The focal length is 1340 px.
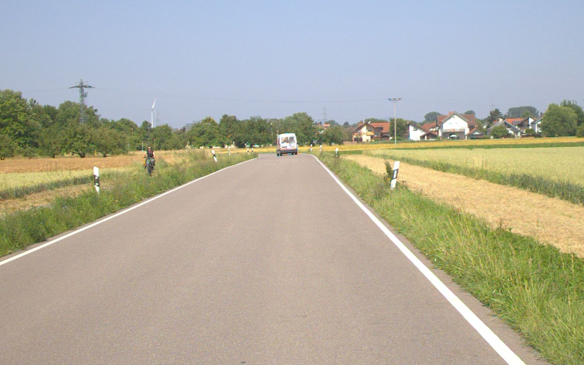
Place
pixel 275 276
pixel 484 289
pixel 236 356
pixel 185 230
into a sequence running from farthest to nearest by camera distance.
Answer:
1. pixel 185 230
2. pixel 275 276
3. pixel 484 289
4. pixel 236 356

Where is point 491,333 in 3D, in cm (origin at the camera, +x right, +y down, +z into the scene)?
(160, 120, 1071)

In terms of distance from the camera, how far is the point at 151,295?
43.9 feet

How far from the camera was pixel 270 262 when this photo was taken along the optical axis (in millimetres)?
16597

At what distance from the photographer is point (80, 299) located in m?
13.5

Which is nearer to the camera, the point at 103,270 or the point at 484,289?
the point at 484,289

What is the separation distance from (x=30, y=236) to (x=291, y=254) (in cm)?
498

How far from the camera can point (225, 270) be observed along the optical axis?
15.7m

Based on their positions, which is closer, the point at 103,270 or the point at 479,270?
the point at 479,270

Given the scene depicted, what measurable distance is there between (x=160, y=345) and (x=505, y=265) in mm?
4315

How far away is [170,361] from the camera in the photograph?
932cm

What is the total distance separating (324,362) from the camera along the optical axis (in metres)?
9.18

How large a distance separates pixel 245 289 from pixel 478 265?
2467mm

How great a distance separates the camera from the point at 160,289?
544 inches

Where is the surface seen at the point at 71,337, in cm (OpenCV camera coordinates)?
(-176, 123, 1074)

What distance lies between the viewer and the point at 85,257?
1839 centimetres

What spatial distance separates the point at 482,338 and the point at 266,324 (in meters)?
1.82

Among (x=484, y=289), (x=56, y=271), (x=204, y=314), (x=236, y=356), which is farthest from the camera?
(x=56, y=271)

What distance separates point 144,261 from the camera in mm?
17289

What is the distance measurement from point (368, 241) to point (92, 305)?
7.89 m

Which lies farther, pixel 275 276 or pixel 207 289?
pixel 275 276

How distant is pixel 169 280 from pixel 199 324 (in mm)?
3663

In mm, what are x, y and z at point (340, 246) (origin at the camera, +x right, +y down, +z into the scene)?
(695, 899, 18963)
